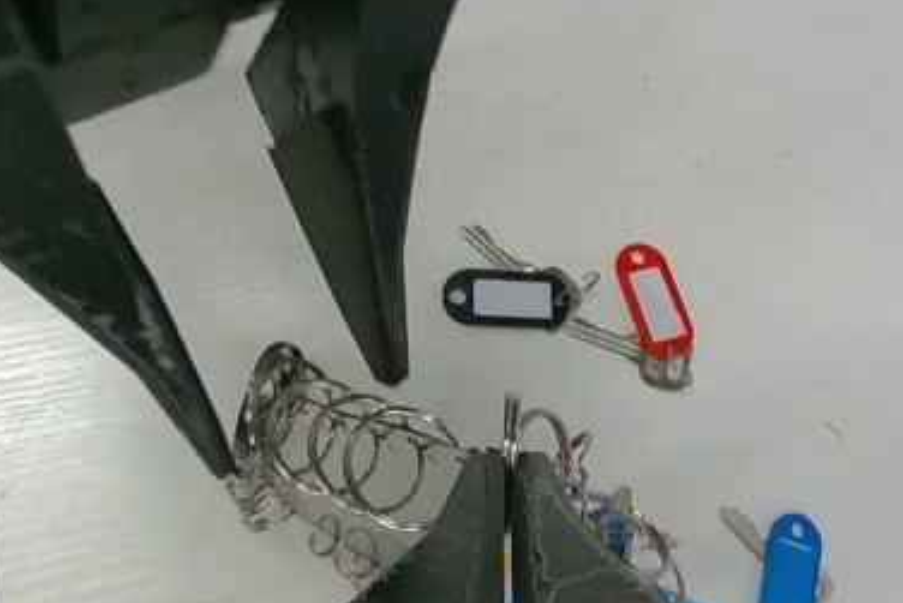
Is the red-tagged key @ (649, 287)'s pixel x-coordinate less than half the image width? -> No
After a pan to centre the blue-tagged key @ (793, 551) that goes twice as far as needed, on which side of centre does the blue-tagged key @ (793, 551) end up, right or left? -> Left
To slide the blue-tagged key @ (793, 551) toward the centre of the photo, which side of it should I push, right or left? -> Right
